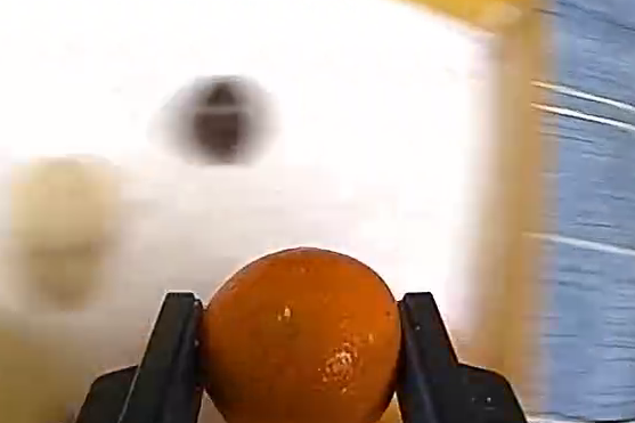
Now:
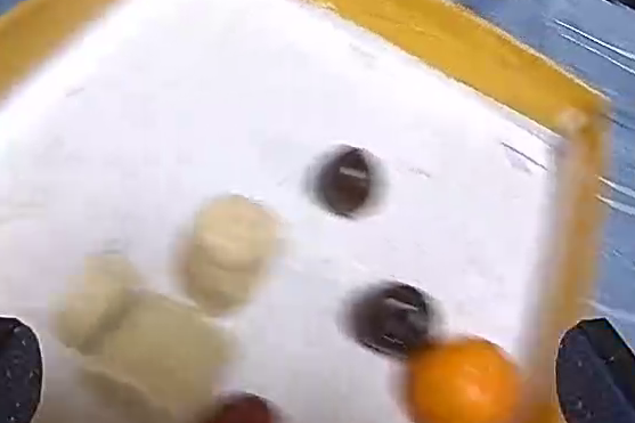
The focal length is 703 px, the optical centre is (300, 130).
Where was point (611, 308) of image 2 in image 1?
[564, 239]
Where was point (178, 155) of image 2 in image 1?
[17, 113]
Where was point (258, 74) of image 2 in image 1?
[115, 3]
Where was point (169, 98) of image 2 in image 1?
[8, 46]
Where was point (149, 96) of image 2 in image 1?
out of view
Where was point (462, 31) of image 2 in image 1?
out of view
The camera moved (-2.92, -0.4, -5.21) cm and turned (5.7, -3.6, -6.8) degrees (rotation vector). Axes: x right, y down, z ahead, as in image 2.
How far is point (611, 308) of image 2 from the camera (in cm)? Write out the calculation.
Same point in image 1: (564, 239)
Lens distortion: too large to triangulate
Estimated depth ≈ 27.9 cm
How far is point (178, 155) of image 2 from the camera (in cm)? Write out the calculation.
Same point in image 1: (17, 113)
Lens distortion: too large to triangulate
Estimated depth ≈ 26.8 cm
